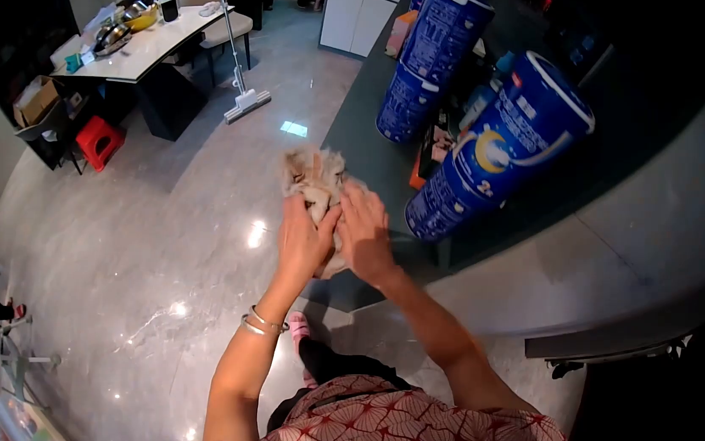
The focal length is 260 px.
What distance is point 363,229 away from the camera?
36.1 centimetres

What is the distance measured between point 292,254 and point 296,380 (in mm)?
1009

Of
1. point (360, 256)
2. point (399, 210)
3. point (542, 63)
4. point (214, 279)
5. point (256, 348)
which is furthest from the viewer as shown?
point (214, 279)

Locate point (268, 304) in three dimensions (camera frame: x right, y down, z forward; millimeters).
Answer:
(-106, 107, 309)

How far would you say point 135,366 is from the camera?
820mm

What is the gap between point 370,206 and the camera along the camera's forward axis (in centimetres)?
39.8

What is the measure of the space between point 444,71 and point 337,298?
3.495ft

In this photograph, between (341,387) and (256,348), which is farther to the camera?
(341,387)

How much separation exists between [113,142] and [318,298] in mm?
1740

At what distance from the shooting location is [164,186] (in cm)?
125.6

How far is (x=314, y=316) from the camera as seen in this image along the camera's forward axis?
3.975 feet

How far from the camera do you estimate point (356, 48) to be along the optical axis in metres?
1.979

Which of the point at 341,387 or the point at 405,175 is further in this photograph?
the point at 405,175

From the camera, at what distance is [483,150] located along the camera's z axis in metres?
0.250

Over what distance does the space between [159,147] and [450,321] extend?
5.975ft

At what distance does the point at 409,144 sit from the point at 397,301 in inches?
12.16

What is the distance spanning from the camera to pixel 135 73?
67.3 centimetres

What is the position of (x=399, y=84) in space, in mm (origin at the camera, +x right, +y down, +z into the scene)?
(83, -233, 402)

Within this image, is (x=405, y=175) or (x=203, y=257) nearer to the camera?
(x=405, y=175)

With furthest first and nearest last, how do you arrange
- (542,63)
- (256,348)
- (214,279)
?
1. (214,279)
2. (256,348)
3. (542,63)

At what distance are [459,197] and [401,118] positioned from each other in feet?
0.713

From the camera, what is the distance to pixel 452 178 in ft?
1.028

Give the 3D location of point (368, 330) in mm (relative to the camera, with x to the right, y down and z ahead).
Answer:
(84, 538, 1209)
